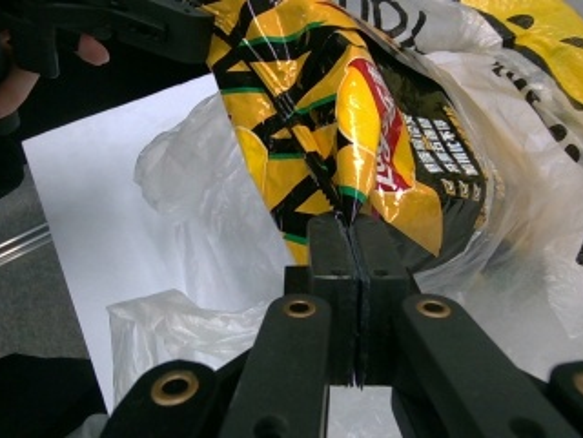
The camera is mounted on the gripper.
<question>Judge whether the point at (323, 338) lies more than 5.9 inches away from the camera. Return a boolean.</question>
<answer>False</answer>
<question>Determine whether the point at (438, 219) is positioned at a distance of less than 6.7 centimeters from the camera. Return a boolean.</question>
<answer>False</answer>
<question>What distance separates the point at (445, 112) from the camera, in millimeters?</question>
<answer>About 155 millimeters.</answer>
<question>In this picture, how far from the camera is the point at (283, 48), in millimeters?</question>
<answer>It's 157 millimeters away.</answer>
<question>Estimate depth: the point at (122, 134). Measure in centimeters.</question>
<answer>Its depth is about 36.9 centimeters.</answer>
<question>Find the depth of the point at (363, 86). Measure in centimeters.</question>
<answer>The point at (363, 86) sits about 12.1 centimeters away.</answer>
